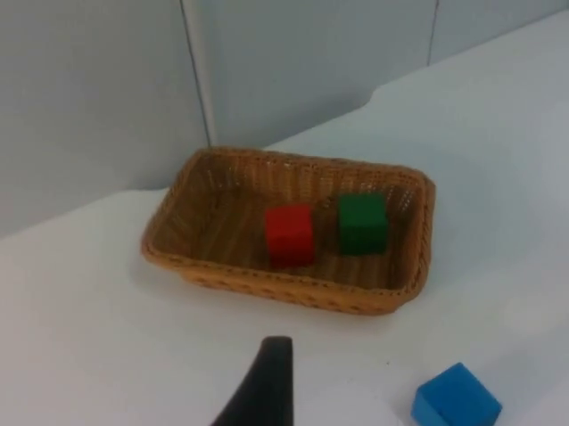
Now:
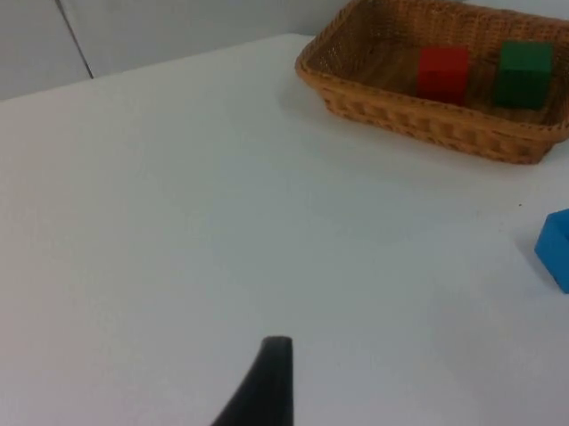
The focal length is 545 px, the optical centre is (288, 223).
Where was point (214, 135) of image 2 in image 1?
[60, 332]
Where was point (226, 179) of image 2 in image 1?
[81, 389]
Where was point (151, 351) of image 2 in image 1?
out of view
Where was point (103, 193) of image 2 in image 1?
out of view
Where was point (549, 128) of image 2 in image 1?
[398, 293]
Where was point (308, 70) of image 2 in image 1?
[155, 253]
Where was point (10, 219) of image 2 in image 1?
out of view
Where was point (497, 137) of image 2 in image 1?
[353, 302]
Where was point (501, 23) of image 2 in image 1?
[334, 172]
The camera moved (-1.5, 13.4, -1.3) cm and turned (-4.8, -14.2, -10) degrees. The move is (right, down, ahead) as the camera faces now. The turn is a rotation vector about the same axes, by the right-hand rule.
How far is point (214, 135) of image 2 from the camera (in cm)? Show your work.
Match in image 1: (60, 332)
Lens distortion: small
Corrected for the turn = (60, 332) rotated by (4.8, 14.2, 10) degrees = (197, 253)
Disparity in y = 253 - 135 = 118 px
Pixels from centre = 253 - 223 = 30 px
Depth = (focal length * move down - pixels from centre * move ahead) / disparity = (545 * 13.4 - 30 * (-1.3)) / 118 = (7303 - (-39)) / 118 = 7342 / 118 = 62.2 cm
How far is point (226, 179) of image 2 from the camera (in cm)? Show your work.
Match in image 1: (81, 389)
Lens distortion: small
Corrected for the turn = (81, 389) rotated by (4.8, 14.2, 10) degrees = (207, 308)
Disparity in y = 308 - 179 = 129 px
Pixels from centre = 308 - 223 = 85 px
Depth = (focal length * move down - pixels from centre * move ahead) / disparity = (545 * 13.4 - 85 * (-1.3)) / 129 = (7303 - (-110.5)) / 129 = 7413.5 / 129 = 57.5 cm
